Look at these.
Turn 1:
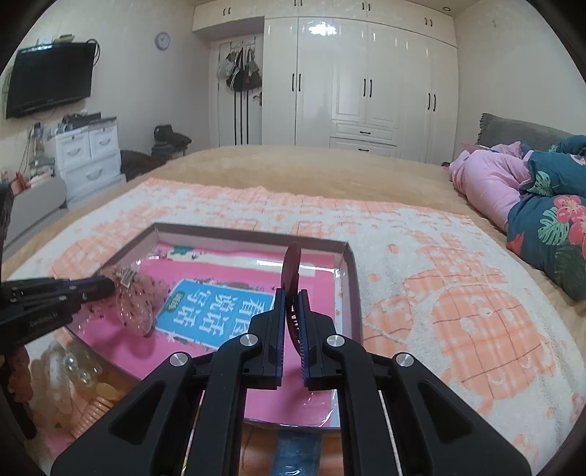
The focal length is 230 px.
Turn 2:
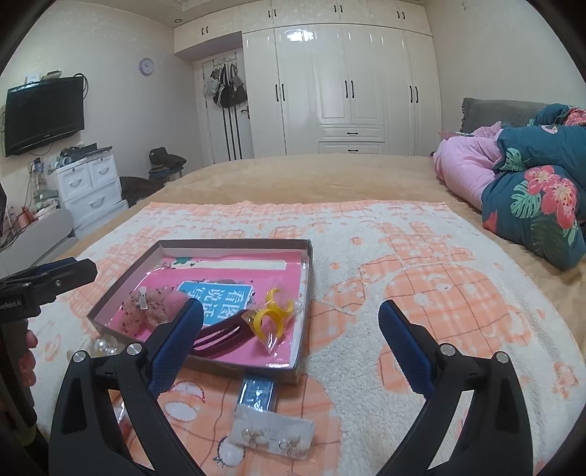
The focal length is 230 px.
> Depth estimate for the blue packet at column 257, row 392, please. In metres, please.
Roughly 0.16 meters.
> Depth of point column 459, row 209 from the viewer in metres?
The camera is 0.53 meters from point column 459, row 209.
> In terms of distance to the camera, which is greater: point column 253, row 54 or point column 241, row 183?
I think point column 253, row 54.
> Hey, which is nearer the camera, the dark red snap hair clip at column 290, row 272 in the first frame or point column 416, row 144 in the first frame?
It's the dark red snap hair clip at column 290, row 272 in the first frame.
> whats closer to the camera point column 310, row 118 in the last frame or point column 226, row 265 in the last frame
Closer: point column 226, row 265 in the last frame
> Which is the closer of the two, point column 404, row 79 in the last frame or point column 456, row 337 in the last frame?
Point column 456, row 337 in the last frame is the nearer one.
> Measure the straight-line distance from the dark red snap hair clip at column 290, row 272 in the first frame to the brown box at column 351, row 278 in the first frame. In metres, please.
About 0.13 meters apart.
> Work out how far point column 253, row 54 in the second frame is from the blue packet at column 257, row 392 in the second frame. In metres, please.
The distance is about 2.99 meters.
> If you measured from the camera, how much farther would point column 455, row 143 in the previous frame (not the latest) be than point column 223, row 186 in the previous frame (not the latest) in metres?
My estimate is 1.41 meters.
